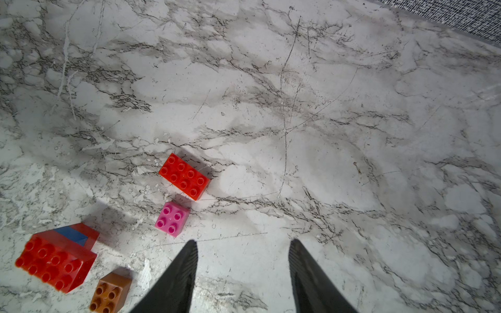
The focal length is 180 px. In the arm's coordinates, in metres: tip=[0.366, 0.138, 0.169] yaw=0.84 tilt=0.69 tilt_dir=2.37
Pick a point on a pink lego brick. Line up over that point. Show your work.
Pink lego brick: at (173, 216)
Spot straight below the gripper: (241, 216)
Gap right in the image ≈ -0.090 m
Gap up in the image ≈ 0.001 m
Image right, in the arm's axes = (cos(yaw), sin(yaw)) = (cos(0.84), sin(0.84)) = (0.667, 0.745)
Image up, in the arm's axes = (-sin(yaw), cos(yaw)) = (-0.745, 0.667)
Move = gap right × image right + gap up × image up = -0.090 × (0.667, 0.745) + 0.001 × (-0.745, 0.667) = (-0.061, -0.066) m
Target = tip + move = (0.366, 0.138) + (-0.061, -0.066) = (0.305, 0.072) m
Length of the move = √((-0.061)² + (-0.066)²) = 0.090 m
Lined up already (within 0.02 m)? 0.090 ≥ 0.02, so no
